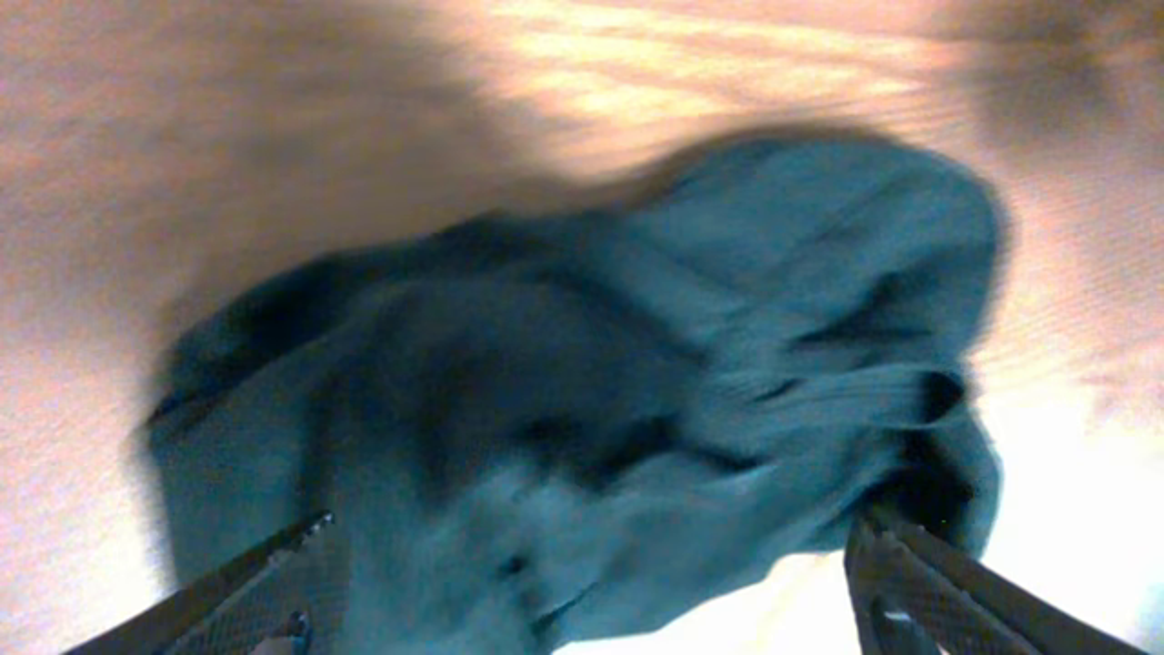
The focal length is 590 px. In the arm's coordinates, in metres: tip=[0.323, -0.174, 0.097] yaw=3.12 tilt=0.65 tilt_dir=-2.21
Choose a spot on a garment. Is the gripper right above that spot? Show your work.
Garment: at (592, 403)
Going straight down, the gripper lands at: (459, 454)
Offset right in the picture ≈ 0.044 m
Offset up in the picture ≈ 0.016 m
Picture right, in the arm's axes = (cos(yaw), sin(yaw)) = (cos(3.12), sin(3.12)) = (-1.000, 0.022)
Picture up, in the arm's axes = (-sin(yaw), cos(yaw)) = (-0.022, -1.000)
Move = offset right × picture right + offset up × picture up = 0.044 × (-1.000, 0.022) + 0.016 × (-0.022, -1.000) = (-0.044, -0.015) m
Target = tip + move = (0.323, -0.174) + (-0.044, -0.015) = (0.279, -0.189) m
Length of the move = √((-0.044)² + (-0.015)²) = 0.046 m
Lined up (within 0.02 m)? 0.046 ≥ 0.02, so no
